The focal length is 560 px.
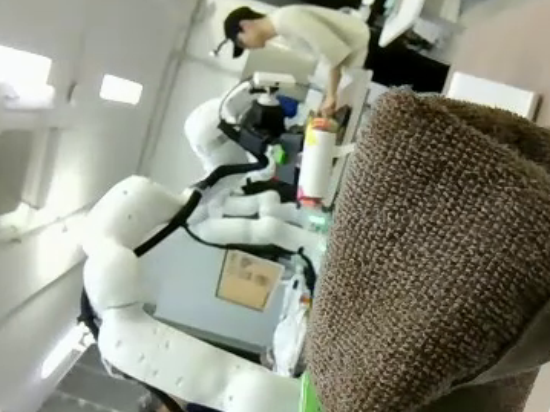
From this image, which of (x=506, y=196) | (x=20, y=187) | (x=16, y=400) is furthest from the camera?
(x=16, y=400)

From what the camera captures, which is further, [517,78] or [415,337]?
[517,78]

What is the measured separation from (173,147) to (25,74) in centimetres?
294.7

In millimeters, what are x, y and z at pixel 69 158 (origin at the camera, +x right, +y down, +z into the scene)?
(-1414, -334, 3690)

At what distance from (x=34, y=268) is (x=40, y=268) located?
9.2cm

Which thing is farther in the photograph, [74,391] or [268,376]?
[74,391]

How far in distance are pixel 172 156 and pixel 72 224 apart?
5.924 feet

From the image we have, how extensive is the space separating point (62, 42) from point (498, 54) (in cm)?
286.4

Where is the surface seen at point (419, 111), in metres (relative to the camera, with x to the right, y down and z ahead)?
(0.028, -0.019, 0.108)

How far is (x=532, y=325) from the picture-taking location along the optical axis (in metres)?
0.10

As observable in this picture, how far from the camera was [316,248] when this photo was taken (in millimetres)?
2463

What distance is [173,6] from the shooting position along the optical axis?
491.9 centimetres

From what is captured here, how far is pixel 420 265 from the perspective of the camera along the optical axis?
101 millimetres

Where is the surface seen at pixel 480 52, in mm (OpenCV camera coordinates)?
(350, -270, 905)

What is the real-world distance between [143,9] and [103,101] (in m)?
0.82

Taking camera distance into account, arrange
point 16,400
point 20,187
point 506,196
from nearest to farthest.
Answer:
point 506,196 → point 20,187 → point 16,400

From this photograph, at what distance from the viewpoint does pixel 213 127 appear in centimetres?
110.9

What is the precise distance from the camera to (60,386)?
4.29m

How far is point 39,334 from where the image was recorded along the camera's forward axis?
3845 millimetres

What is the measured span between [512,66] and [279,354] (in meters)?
1.99

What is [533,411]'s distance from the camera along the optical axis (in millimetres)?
447

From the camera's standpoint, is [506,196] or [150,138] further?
[150,138]

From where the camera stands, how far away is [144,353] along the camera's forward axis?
91.6 centimetres
